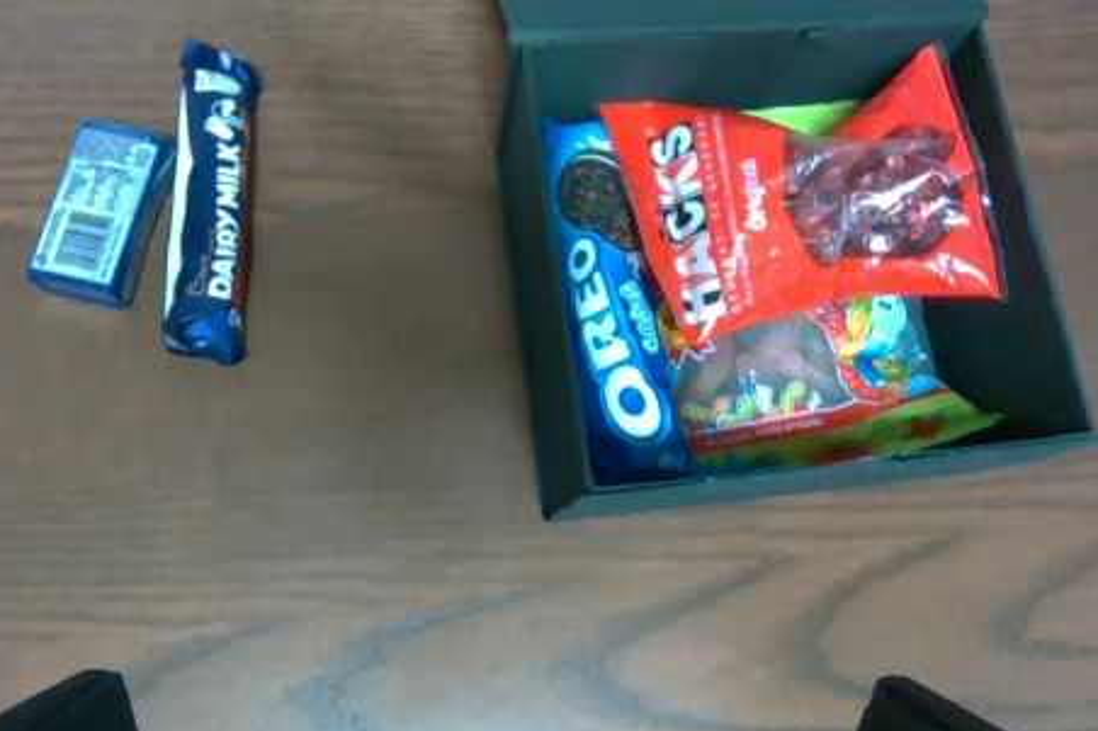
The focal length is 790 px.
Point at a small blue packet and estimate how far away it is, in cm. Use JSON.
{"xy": [222, 86], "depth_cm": 35.2}
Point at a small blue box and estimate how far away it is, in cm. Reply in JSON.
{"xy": [98, 229], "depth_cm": 33.6}
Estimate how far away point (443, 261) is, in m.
0.369
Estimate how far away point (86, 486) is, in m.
0.336
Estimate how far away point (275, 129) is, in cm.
37.7
